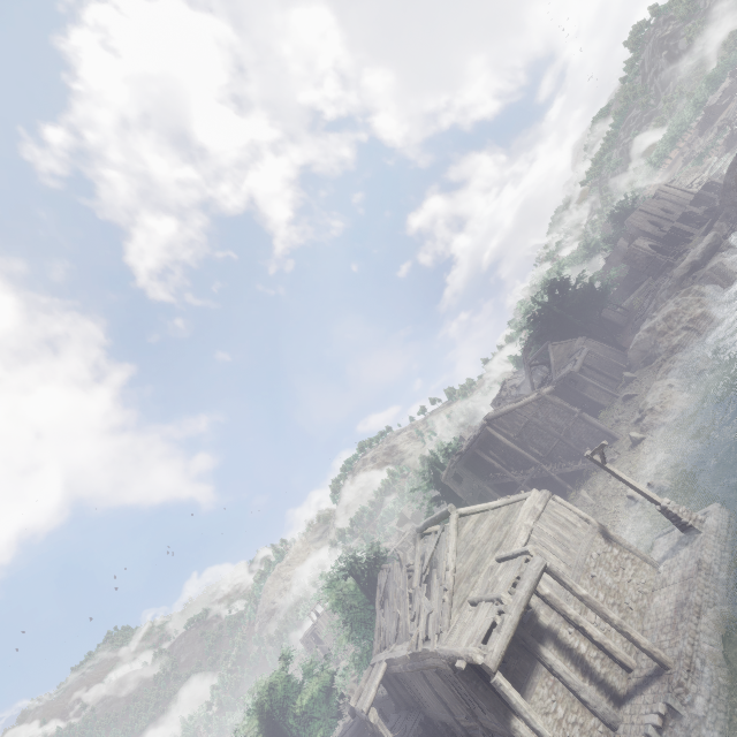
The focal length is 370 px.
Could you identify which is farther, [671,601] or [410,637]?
[410,637]

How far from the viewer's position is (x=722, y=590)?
13.8m

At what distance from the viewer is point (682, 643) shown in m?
12.6

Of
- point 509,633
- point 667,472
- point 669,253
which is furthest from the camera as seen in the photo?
point 669,253

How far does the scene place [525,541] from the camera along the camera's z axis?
17.0 m

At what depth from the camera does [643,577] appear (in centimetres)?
1666

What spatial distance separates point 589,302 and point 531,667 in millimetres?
46349

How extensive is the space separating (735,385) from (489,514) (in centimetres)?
1870

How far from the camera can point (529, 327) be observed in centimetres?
5238

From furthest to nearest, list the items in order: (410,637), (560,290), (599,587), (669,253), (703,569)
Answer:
(669,253) > (560,290) > (410,637) > (599,587) > (703,569)

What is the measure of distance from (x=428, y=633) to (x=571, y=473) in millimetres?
22540

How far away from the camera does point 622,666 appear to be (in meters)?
14.1

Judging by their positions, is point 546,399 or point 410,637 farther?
point 546,399

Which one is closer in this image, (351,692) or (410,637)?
(410,637)

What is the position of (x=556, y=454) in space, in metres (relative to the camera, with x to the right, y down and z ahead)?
(16.54, 7.54, 32.38)

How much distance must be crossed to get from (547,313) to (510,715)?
156 feet

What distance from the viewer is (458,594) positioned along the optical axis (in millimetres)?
15250

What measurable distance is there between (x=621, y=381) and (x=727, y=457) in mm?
22511

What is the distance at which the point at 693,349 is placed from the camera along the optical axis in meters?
31.8

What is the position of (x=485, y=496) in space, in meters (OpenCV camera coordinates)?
(11.73, 12.88, 36.97)

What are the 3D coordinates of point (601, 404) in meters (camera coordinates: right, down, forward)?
(24.11, 3.75, 38.09)

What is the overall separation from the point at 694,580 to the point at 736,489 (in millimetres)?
5858

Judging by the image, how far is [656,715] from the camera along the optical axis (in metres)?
11.7
